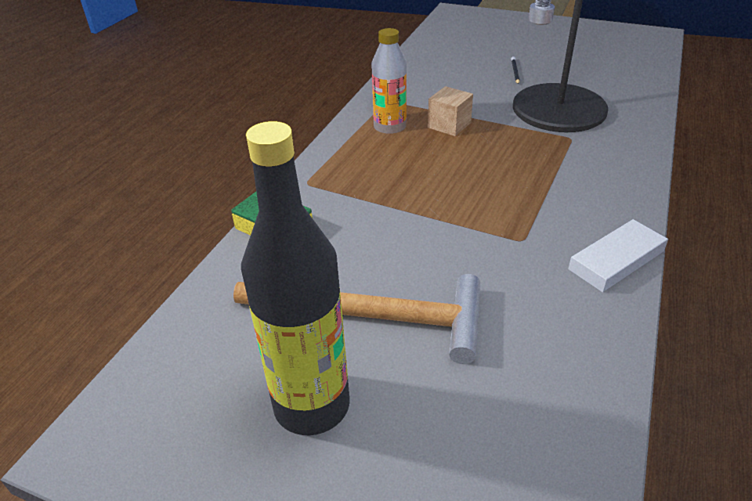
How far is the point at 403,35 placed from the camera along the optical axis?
11.009 feet

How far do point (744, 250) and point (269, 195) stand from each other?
196.1 cm

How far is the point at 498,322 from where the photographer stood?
68.5 cm

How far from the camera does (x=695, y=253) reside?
1.949 metres

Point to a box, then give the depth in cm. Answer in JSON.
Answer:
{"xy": [617, 254], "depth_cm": 73.4}

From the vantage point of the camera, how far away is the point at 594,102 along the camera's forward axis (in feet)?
3.403

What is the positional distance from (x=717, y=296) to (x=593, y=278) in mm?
1318

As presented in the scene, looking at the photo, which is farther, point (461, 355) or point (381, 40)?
point (381, 40)

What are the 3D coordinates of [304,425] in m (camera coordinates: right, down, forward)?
(-0.066, 0.162, 0.572)

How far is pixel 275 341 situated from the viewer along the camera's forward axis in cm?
50.1

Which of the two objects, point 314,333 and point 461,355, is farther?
point 461,355

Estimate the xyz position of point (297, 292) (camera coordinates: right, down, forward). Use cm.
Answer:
(-5.9, 3.1, 46.3)

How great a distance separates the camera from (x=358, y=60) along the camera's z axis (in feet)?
10.250

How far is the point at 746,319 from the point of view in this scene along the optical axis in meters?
1.731

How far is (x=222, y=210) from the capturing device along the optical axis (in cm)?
218.7

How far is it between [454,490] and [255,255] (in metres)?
0.269

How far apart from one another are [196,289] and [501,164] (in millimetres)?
476

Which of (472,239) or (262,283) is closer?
(262,283)
